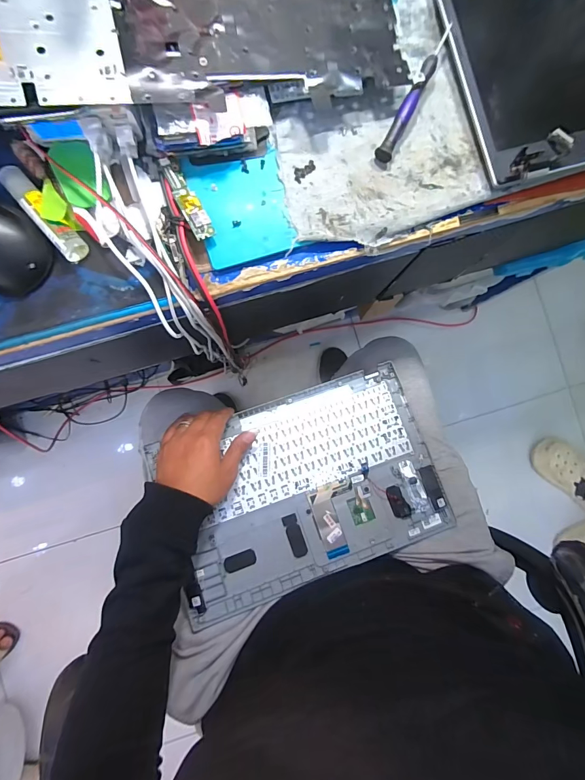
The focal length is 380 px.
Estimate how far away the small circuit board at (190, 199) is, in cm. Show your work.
Opposite edges: (165, 164), (209, 238)
Actual size parallel to the image plane ≈ 7.5 cm
Apparent size = √((209 − 165)² + (238 − 164)²) = 86 px
Depth = focal length × actual size ÷ apparent size = 380 × 7.5 ÷ 86 = 33.1 cm
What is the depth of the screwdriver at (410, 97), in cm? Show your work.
Opposite edges: (450, 23), (380, 166)
Actual size parallel to the image plane ≈ 14.1 cm
Apparent size = √((450 − 380)² + (166 − 23)²) = 159 px
Depth = focal length × actual size ÷ apparent size = 380 × 14.1 ÷ 159 = 33.7 cm
